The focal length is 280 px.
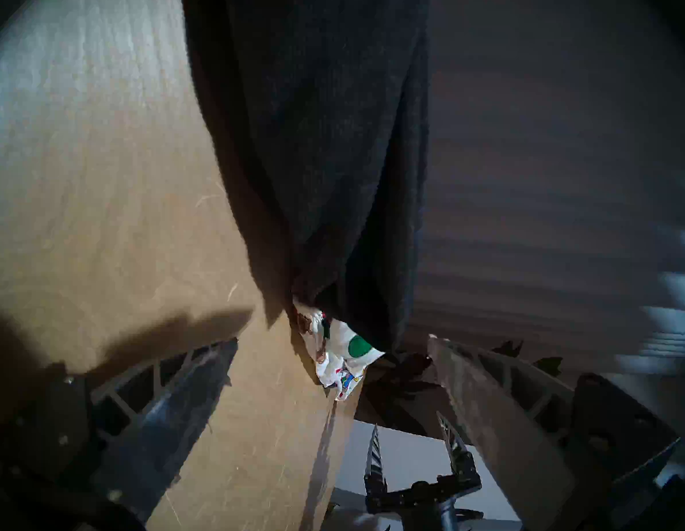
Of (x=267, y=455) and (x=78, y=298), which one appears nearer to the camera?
(x=78, y=298)

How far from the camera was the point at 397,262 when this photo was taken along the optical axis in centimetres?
12.8

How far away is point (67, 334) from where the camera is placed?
0.065 m

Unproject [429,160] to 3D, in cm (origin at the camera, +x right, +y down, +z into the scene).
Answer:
(29.2, -35.1, 91.3)

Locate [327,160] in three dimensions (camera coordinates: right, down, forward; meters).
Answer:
(-0.006, -0.040, 0.105)

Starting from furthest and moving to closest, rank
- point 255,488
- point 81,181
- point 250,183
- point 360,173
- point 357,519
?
point 357,519, point 255,488, point 250,183, point 360,173, point 81,181

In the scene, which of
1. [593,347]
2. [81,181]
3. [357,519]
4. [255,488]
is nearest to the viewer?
[81,181]

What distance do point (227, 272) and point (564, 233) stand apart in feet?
3.829

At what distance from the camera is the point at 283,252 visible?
0.619ft

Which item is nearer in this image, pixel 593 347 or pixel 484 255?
pixel 484 255

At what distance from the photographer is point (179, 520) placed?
11.0cm

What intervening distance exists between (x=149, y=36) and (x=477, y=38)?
91.6cm

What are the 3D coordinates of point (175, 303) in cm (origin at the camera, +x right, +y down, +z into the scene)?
(-6.6, 1.5, 10.5)

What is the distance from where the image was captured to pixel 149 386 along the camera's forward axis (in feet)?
0.239

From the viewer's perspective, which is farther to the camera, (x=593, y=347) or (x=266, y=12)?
(x=593, y=347)

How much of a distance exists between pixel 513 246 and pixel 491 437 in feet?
3.674

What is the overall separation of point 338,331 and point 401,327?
0.068 meters

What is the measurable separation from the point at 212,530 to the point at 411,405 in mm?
1269

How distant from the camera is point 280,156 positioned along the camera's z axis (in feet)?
0.359

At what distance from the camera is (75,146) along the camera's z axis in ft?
0.195

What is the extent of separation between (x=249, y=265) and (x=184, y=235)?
0.161ft

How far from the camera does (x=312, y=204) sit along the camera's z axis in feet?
0.383

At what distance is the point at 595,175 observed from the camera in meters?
0.778
